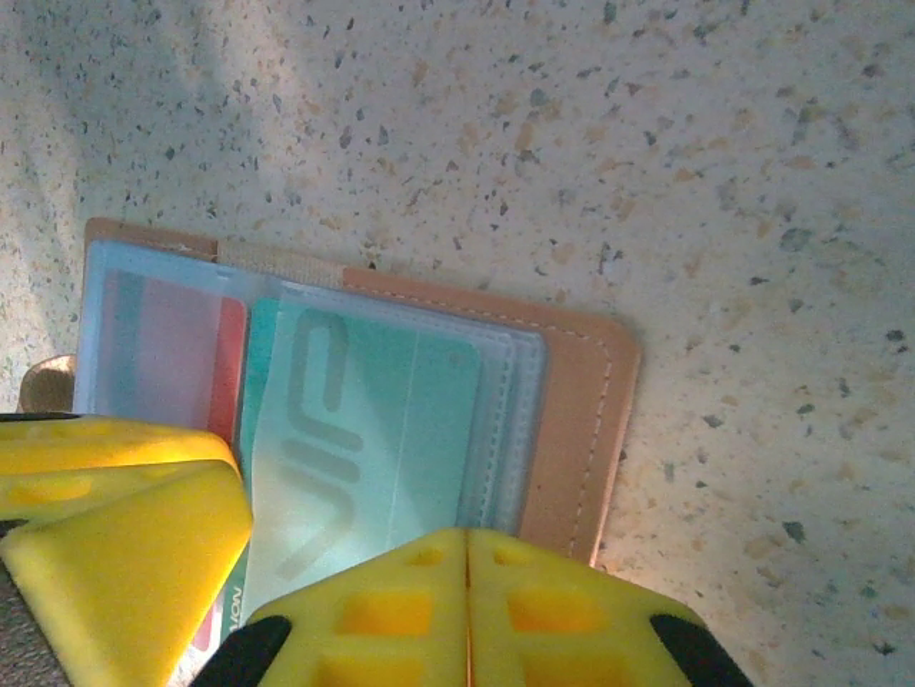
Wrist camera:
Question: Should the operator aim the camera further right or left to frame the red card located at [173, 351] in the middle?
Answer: Left.

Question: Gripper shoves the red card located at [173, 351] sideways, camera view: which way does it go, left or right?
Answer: Left.

